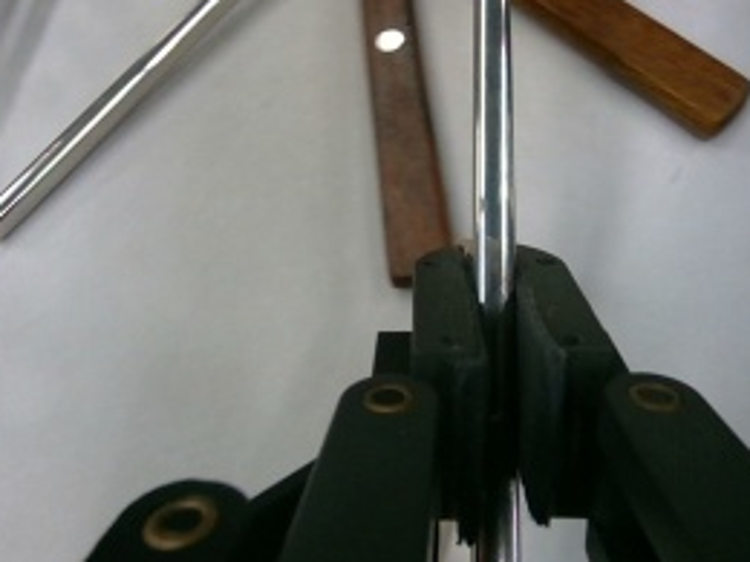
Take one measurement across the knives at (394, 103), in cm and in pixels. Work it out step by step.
True size: about 1.3 cm
Endpoints: (373, 106), (424, 101)
Size in the image = sqrt((424 - 373)^2 + (106 - 101)^2) = 51 px
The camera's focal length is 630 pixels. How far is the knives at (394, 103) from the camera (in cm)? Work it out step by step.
Distance = focal length * true size / size in the image = 630 * 1.3 / 51 = 16.1 cm
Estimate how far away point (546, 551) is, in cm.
12.6
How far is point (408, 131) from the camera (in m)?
0.15
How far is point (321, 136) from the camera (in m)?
0.16
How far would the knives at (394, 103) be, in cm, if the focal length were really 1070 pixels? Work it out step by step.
Distance = focal length * true size / size in the image = 1070 * 1.3 / 51 = 27.3 cm
